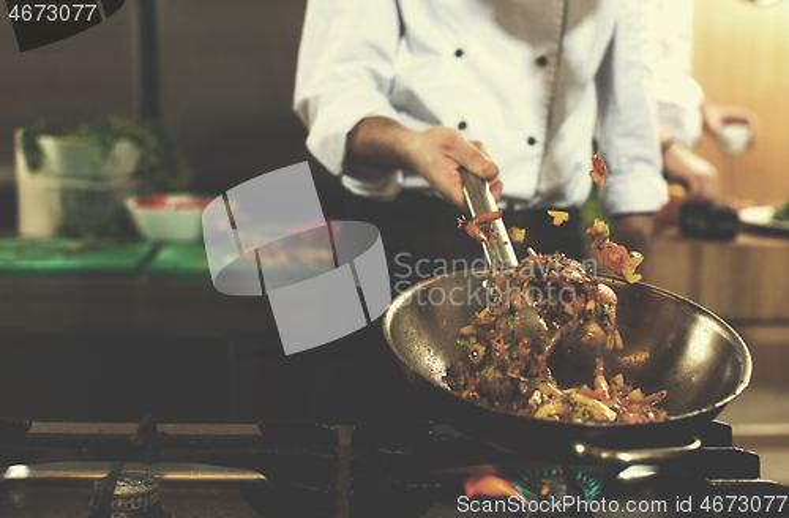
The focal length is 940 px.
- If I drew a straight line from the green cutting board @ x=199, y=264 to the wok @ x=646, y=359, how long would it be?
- Roughly 71.7 centimetres.
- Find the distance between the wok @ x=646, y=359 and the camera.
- Close to 92.6 centimetres.
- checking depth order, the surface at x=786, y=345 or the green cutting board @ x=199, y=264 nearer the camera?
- Going with the green cutting board @ x=199, y=264.
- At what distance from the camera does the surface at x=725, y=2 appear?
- 199.4 centimetres from the camera.
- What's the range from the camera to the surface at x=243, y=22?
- Maybe 151.8 centimetres.
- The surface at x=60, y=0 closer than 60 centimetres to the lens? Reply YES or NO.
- NO
